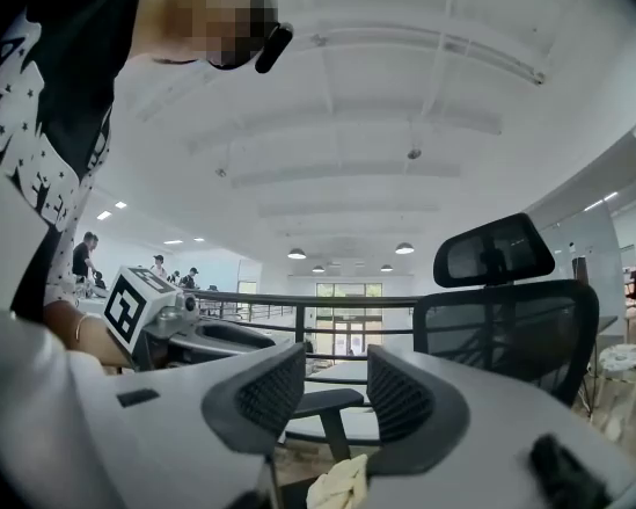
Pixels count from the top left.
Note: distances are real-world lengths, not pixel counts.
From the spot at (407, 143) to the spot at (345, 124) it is 1.233 metres.
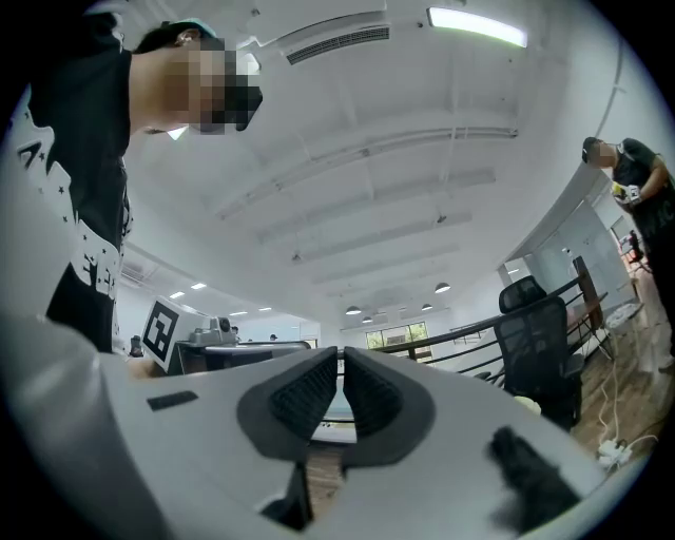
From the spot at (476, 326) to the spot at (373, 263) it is 4.205 metres.
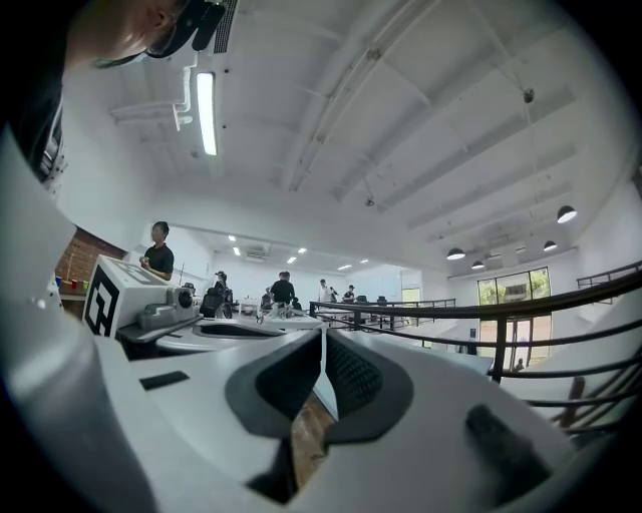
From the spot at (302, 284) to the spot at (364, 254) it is 2.708 metres.
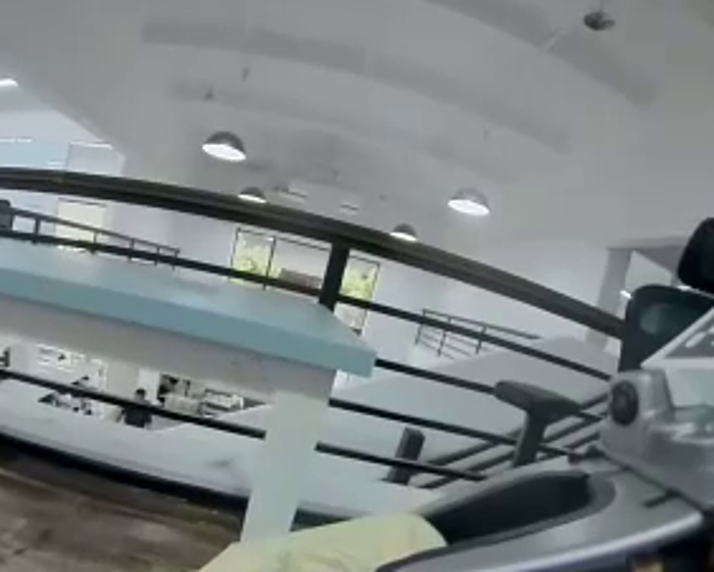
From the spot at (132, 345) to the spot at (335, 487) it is 1.228 metres.
